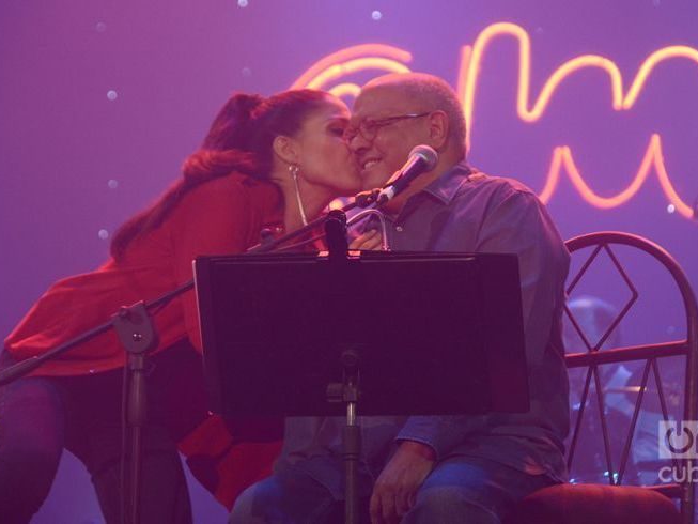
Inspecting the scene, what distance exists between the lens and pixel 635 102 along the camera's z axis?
1110 centimetres

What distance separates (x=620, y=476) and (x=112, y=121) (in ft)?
20.6

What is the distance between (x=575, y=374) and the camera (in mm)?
10365

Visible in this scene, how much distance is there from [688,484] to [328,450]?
2.45 feet

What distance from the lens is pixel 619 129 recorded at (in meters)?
11.1

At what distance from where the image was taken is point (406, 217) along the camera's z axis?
4.54m

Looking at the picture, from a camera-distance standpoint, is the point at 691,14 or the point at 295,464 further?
the point at 691,14

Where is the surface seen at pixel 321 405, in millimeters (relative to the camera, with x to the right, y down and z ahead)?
(-48, 248, 3567)

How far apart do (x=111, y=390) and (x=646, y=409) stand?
603cm

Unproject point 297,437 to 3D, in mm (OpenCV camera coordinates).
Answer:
(-110, 378, 4449)

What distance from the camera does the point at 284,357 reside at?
3.54 meters

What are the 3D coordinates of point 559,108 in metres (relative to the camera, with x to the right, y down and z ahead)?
(1.13, -0.82, 11.10)

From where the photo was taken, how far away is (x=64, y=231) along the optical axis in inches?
411

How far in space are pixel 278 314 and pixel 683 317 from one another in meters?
7.80

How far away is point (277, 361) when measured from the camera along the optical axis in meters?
3.55

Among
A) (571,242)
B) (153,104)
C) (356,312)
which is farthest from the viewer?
(153,104)

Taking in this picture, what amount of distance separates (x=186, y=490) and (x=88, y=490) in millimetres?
5278

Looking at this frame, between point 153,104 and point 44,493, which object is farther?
point 153,104

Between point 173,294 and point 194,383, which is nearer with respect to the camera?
point 173,294

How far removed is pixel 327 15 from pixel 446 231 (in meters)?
6.80

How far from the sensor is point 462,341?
3.41m

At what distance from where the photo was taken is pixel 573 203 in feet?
36.3

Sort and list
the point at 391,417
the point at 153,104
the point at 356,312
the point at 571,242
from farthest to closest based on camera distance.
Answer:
1. the point at 153,104
2. the point at 571,242
3. the point at 391,417
4. the point at 356,312
